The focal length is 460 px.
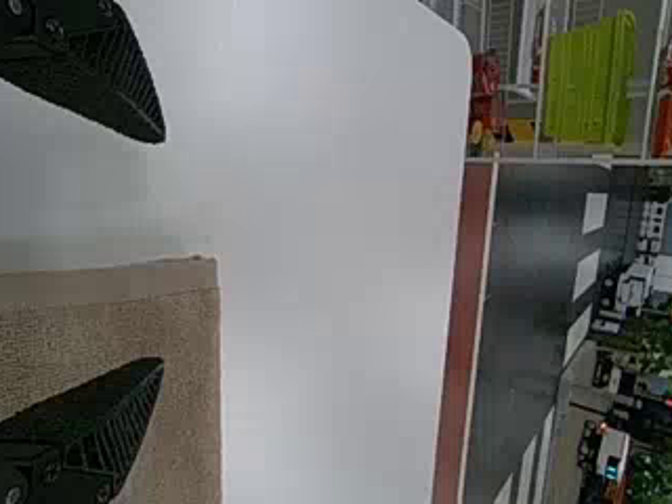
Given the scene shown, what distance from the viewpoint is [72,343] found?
7.83 inches

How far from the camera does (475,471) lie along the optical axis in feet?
11.948

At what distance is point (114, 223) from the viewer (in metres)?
0.224

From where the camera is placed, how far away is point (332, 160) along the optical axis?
350 millimetres

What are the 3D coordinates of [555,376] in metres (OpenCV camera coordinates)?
(2.811, 1.601, 5.775)

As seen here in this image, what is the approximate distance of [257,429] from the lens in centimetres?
32.6

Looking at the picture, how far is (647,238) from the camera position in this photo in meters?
10.746

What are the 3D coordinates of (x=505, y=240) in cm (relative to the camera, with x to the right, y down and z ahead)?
(128.3, -8.9, 343.7)

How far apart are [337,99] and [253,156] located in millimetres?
94

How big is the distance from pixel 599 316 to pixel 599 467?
8.601ft

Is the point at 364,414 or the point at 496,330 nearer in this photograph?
the point at 364,414

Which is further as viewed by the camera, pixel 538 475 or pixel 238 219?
pixel 538 475

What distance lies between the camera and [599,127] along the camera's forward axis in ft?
4.087

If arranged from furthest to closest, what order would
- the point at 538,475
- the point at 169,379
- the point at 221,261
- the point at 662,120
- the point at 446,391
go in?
the point at 538,475 → the point at 446,391 → the point at 662,120 → the point at 221,261 → the point at 169,379

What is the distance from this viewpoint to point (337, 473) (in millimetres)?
420

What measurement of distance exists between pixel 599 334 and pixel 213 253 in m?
9.006

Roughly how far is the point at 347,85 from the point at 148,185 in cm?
18.3

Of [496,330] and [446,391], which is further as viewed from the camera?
[496,330]

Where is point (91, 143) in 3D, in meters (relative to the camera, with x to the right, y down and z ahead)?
(-0.113, -0.050, 0.210)

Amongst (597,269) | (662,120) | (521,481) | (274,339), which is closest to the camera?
(274,339)

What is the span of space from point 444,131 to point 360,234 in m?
0.175

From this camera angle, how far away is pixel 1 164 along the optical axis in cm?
18.4

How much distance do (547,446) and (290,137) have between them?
668.0 centimetres
